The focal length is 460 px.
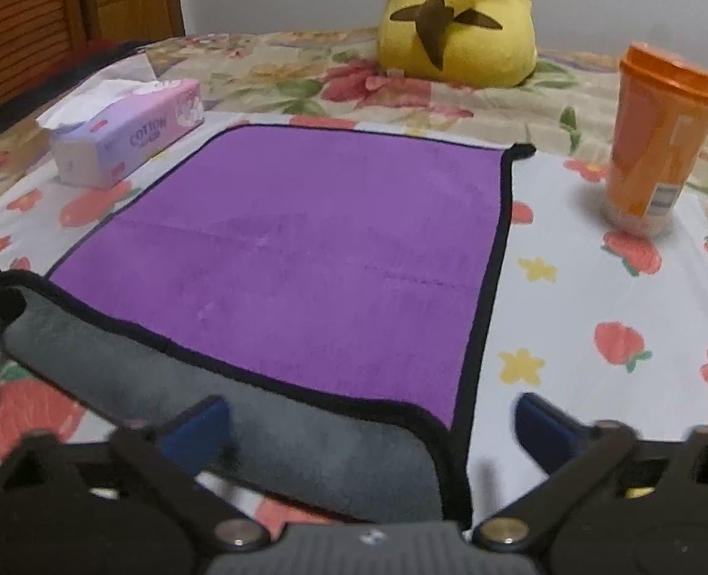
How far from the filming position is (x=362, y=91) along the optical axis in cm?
57.7

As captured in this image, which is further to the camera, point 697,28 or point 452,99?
point 697,28

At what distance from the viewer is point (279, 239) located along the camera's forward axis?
29.4 cm

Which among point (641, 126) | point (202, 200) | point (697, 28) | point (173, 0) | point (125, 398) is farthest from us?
point (173, 0)

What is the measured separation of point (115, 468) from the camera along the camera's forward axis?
3.05 inches

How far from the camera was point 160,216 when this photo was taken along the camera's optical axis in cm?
32.6

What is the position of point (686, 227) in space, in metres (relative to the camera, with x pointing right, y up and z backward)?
(0.276, 0.051, -0.301)

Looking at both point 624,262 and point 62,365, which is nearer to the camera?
point 62,365

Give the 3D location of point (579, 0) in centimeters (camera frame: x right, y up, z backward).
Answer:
(74.7, 97.8, -116.2)

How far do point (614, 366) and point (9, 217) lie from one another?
525mm

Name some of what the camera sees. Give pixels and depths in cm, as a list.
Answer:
- towel (311,259): 27.8 cm
- orange cup (660,137): 23.7 cm

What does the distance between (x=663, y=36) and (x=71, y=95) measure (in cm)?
168.0

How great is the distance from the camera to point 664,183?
0.837ft

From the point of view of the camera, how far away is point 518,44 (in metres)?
0.55

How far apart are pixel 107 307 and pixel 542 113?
52.5cm

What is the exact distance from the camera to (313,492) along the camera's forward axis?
0.16 metres

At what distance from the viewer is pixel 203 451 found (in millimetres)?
113

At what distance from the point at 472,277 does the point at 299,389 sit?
0.12 meters
